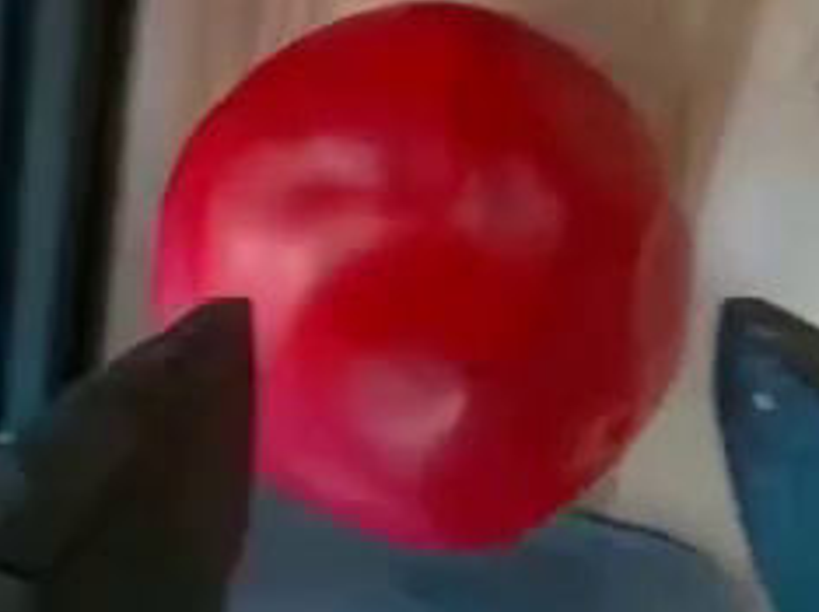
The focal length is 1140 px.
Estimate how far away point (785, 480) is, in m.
0.09
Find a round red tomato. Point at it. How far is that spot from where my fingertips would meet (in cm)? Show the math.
Where the fingertips would meet: at (501, 358), depth ≈ 11.0 cm
Round red tomato: at (414, 197), depth ≈ 12.0 cm
Ahead = object depth − fingertip depth = 12.0 − 11.0 = 1.0 cm
Right of the fingertips ≈ -0.8 cm
Down from the fingertips ≈ -1.5 cm
Total distance = √(ahead² + right² + down²) = √(1.0² + (-0.8)² + (-1.5)²) = 2.0 cm
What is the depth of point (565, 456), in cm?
12.6
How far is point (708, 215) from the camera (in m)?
0.17
